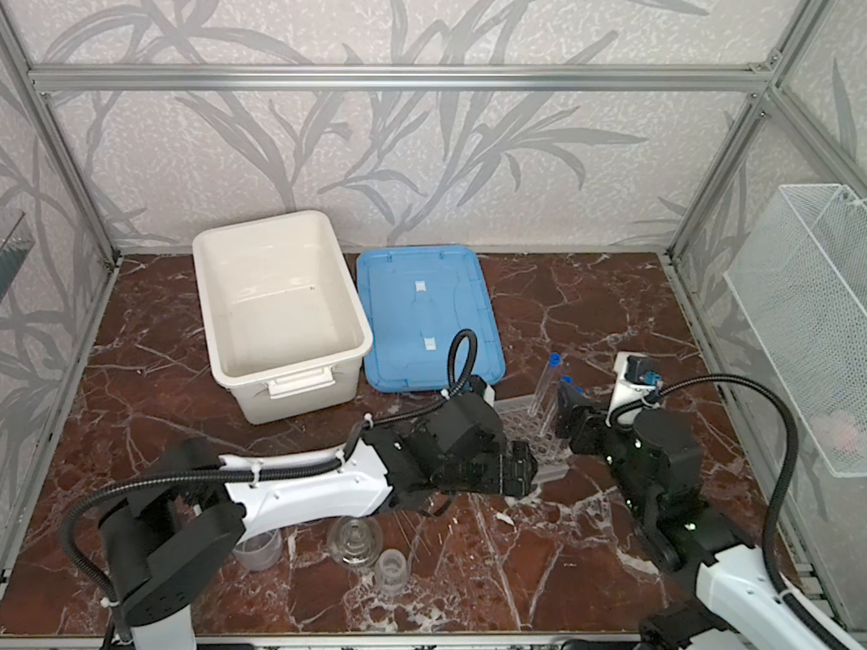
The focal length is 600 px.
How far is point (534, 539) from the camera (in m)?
0.870
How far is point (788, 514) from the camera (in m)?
0.938
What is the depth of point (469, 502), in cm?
90.2
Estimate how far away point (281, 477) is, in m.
0.512
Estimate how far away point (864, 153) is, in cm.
82.5
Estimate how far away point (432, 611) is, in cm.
80.9
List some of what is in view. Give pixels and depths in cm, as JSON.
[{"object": "small clear glass beaker", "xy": [392, 579], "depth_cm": 82.2}]
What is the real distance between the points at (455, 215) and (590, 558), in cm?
67.4
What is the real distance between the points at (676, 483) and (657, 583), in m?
0.311
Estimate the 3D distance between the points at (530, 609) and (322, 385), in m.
0.416
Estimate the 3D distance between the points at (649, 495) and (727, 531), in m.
0.077
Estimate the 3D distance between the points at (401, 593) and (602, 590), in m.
0.277
